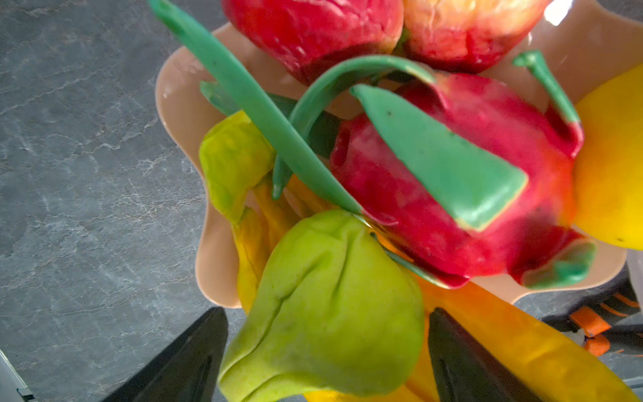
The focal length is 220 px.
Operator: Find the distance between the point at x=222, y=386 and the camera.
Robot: Around 95 millimeters
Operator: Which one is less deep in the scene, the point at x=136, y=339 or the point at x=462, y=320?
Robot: The point at x=462, y=320
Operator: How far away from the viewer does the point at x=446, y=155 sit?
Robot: Around 73 millimeters
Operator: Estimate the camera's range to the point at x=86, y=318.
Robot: Around 211 millimeters
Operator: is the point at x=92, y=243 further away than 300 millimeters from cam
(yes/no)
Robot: No
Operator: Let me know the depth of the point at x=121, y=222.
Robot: Around 185 millimeters
